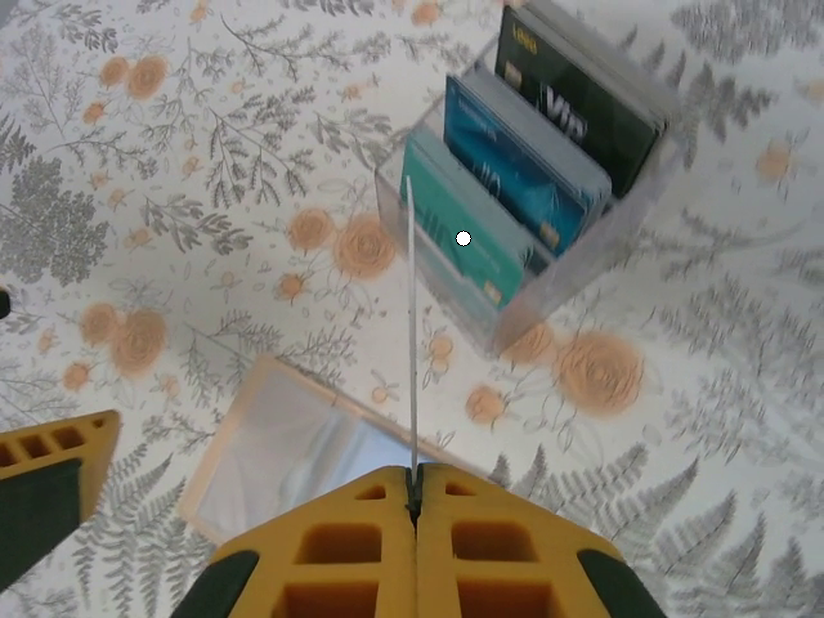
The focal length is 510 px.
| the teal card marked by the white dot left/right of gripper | Right. |
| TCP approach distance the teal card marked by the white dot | 15.2 centimeters. |
